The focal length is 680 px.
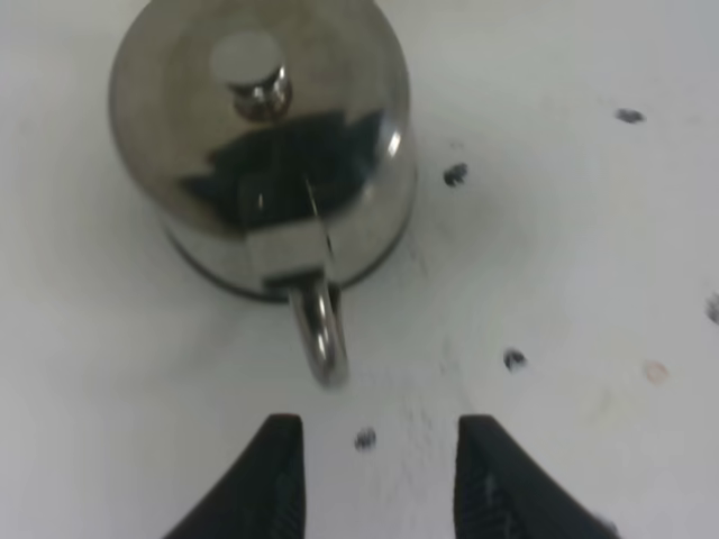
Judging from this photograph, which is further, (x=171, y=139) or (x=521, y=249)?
(x=521, y=249)

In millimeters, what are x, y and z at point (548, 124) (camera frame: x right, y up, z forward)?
(73, 60, 273)

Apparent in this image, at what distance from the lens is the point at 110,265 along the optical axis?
260mm

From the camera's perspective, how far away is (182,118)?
0.566 feet

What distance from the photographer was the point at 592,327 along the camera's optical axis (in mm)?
261

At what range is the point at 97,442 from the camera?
25.1 centimetres

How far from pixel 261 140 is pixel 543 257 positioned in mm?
137

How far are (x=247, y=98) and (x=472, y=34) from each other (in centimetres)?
14.2

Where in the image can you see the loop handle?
[318, 335]

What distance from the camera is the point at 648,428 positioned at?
25.6 cm

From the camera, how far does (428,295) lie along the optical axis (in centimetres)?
26.1

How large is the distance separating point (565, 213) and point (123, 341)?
176 millimetres

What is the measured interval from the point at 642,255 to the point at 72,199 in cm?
22.1

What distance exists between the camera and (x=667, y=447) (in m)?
0.255

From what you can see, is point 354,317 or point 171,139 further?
point 354,317

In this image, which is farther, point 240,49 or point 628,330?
point 628,330

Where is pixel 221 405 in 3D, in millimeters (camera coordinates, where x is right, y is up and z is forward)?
(-54, -49, 253)

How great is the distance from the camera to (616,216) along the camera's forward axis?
0.268m
